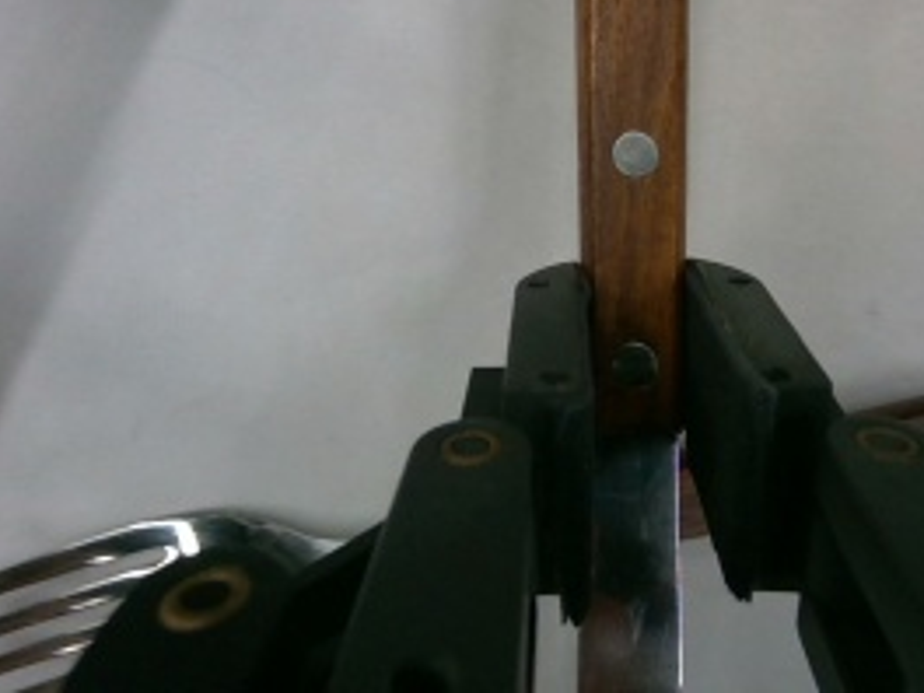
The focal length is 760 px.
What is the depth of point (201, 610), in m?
0.053
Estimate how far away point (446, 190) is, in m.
0.128
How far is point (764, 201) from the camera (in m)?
0.132
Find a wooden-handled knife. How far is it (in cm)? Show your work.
Location: (631, 78)
Opposite edges: (589, 273), (680, 273)
Size in the image = 680 - 589 = 91 px
True size ≈ 1.0 cm
Distance = focal length · true size / size in the image = 760 · 1.0 / 91 = 8.4 cm
